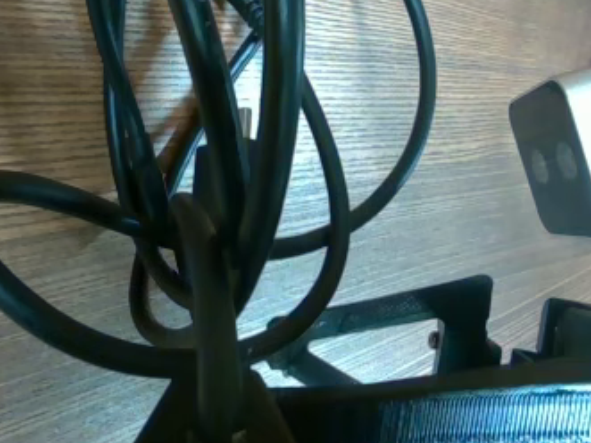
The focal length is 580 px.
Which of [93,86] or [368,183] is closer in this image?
[93,86]

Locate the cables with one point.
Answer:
(8, 209)

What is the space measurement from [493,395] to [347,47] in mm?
182

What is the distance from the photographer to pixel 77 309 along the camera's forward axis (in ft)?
0.591

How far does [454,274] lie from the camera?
0.369 metres

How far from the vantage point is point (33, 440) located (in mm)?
179

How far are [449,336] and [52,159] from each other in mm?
142

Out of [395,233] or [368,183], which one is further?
[395,233]

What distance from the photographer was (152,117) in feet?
0.607

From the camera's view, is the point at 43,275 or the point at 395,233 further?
the point at 395,233

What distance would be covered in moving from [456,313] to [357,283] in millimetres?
93

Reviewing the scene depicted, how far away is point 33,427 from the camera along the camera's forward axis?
17.8 centimetres

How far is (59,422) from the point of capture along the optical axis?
0.185m

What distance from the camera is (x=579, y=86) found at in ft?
0.480

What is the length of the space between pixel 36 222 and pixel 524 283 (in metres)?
0.381

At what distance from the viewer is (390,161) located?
29.1 centimetres

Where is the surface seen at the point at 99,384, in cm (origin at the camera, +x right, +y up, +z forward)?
(-6.7, -5.6, 19.3)

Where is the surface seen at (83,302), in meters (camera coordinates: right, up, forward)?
(-0.069, -0.026, 0.181)
